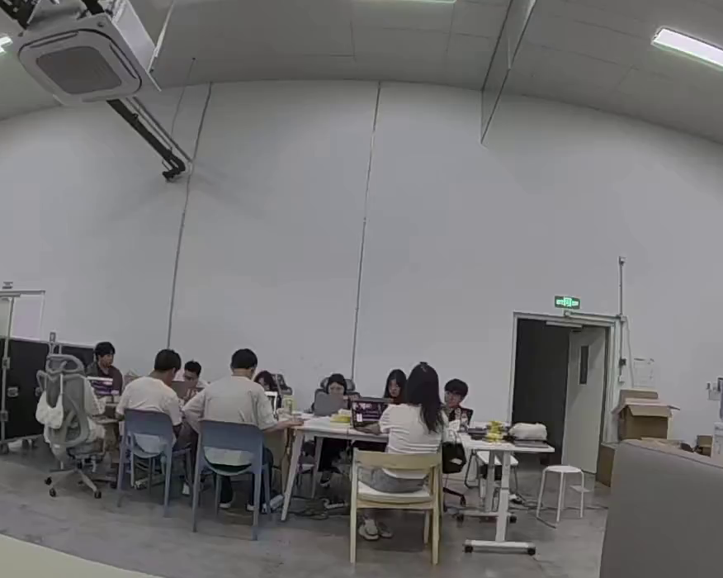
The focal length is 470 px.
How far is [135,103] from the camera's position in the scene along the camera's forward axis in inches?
196.55

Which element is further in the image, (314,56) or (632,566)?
(314,56)

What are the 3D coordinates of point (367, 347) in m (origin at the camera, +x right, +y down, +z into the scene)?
(0.077, 0.744, 6.020)

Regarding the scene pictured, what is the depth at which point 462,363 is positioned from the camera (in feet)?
19.426

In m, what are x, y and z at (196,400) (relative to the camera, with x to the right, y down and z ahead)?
(-1.183, 0.754, 3.144)

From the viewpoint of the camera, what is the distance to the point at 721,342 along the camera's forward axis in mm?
5786

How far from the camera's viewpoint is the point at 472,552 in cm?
274.8

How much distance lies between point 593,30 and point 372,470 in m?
5.606

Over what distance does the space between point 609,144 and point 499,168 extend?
1.903 metres

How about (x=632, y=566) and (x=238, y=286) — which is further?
(x=238, y=286)

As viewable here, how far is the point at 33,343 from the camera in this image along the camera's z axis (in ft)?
15.576

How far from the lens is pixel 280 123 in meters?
6.723

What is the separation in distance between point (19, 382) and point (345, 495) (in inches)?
155.80

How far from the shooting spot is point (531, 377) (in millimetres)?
6494

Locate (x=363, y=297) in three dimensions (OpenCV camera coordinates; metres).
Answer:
(0.025, 0.110, 6.147)

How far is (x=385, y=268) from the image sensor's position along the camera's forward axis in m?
6.207

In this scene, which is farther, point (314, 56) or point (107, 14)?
point (314, 56)

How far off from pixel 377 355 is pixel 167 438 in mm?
3232

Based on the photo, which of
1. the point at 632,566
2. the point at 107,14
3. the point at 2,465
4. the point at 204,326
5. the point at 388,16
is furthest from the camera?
the point at 204,326

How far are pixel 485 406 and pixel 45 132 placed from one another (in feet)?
27.979

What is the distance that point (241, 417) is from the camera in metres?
3.058

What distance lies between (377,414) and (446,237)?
332.5 centimetres

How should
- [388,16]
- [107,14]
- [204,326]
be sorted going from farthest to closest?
[204,326] → [388,16] → [107,14]
